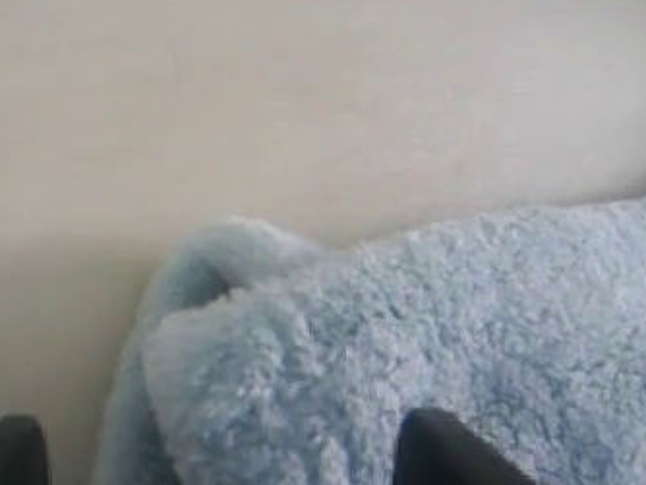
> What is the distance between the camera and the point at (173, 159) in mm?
142 mm
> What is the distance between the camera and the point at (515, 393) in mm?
142 mm
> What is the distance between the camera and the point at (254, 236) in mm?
131 mm
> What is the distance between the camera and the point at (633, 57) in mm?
213 mm
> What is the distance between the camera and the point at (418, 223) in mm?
172 mm
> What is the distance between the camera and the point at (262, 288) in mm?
119 mm
